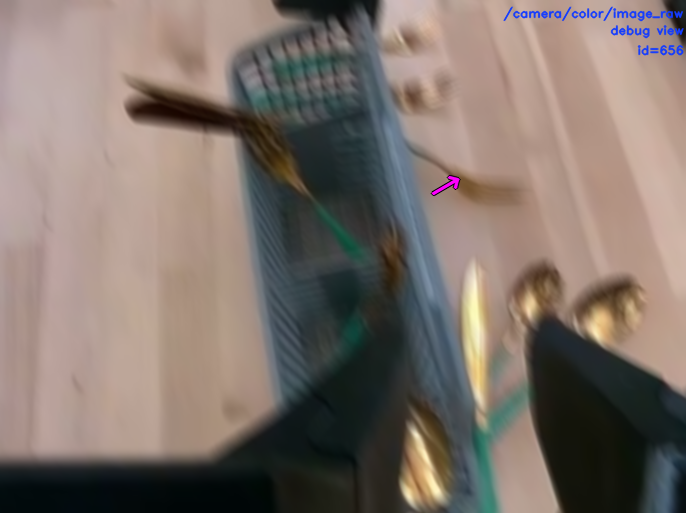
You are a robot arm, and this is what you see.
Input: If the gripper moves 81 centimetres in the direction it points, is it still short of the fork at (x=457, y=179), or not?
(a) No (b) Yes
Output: a
